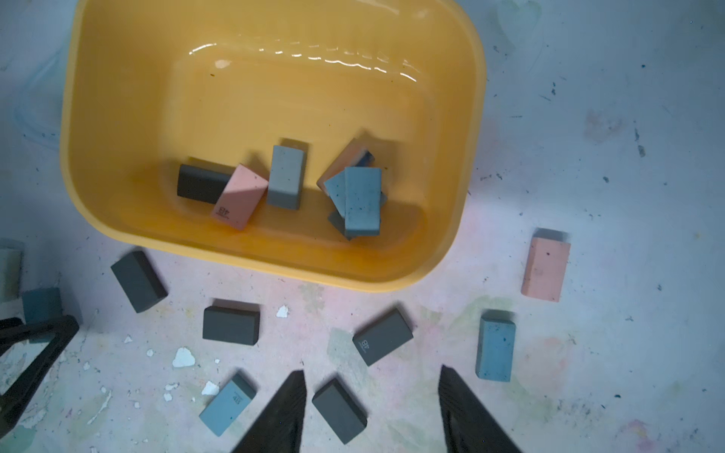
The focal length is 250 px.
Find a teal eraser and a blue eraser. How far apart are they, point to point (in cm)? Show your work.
Teal eraser: pixel (288, 157), depth ~ 19.9 cm
Blue eraser: pixel (227, 404), depth ~ 21.7 cm
Gap across the image ~ 20.0 cm
Depth gap = 21.7 - 19.9 = 1.8 cm
Total distance = sqrt(gap across the image**2 + depth gap**2) = sqrt(20.0**2 + 1.8**2) = 20.1 cm
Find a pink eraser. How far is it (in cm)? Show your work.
Location: (547, 252)
Edges: (539, 298), (551, 239)
Apparent size = sqrt((551 - 539)**2 + (298 - 239)**2) = 60 px
Actual size ~ 4.4 cm
Depth = focal length * actual size / apparent size = 250 * 4.4 / 60 = 18.3 cm
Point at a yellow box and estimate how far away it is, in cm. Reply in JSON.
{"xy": [205, 80], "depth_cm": 21.1}
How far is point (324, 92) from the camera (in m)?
0.21
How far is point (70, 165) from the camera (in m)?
0.15
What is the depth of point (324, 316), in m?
0.22
